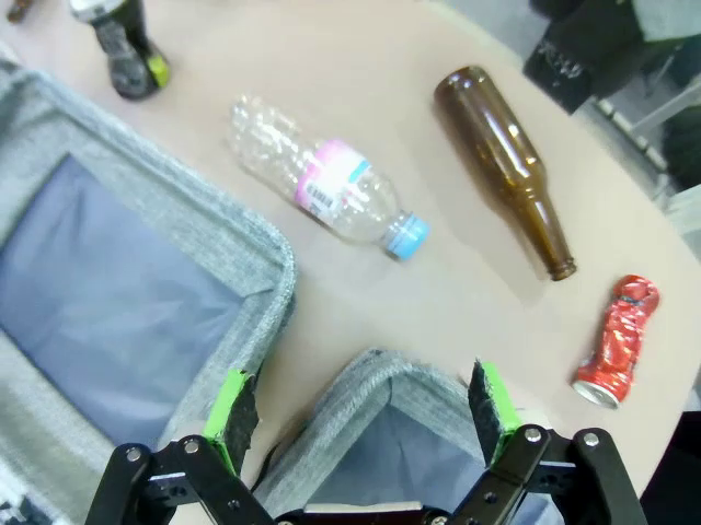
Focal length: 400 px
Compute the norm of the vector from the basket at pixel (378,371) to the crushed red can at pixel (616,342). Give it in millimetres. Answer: 236
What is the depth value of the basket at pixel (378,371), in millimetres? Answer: 213
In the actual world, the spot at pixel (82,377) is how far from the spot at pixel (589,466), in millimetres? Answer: 332
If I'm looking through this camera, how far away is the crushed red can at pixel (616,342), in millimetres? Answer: 296
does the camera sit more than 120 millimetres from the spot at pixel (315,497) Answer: yep
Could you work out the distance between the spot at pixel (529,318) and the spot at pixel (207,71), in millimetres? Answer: 364
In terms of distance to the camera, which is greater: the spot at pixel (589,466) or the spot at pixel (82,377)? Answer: spot at pixel (82,377)
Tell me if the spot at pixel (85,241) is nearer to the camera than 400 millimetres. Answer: yep
